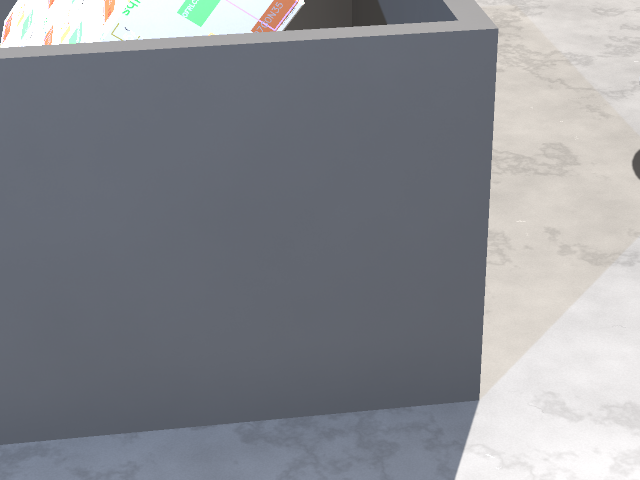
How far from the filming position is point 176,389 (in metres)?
0.504

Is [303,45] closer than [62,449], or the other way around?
[303,45]

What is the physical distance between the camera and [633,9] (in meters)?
1.028

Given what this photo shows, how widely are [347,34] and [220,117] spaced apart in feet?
0.187

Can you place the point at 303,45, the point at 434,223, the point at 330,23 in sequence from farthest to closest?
the point at 330,23 → the point at 434,223 → the point at 303,45

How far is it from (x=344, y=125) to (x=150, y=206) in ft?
0.268

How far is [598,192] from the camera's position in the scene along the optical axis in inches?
27.98

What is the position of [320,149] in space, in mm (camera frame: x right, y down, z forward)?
(0, -35, 461)

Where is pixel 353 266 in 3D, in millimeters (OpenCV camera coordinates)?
(14, 11, 488)

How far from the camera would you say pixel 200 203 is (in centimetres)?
46.6

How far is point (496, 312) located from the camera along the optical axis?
592mm

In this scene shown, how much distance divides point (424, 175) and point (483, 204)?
0.094 feet

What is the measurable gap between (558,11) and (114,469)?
677 millimetres

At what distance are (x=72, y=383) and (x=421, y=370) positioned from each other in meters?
0.148

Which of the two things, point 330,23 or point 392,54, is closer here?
point 392,54

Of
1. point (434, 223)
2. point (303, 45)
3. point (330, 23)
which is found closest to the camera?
point (303, 45)

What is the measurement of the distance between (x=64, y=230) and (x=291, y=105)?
0.331 feet

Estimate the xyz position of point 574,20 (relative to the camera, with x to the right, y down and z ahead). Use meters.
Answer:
(0.214, -0.185, 1.005)

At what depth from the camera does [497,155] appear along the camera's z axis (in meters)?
0.761

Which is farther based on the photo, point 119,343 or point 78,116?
point 119,343

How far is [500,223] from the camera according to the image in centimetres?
67.8

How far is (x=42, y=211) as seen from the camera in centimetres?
45.9

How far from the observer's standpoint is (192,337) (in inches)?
19.42
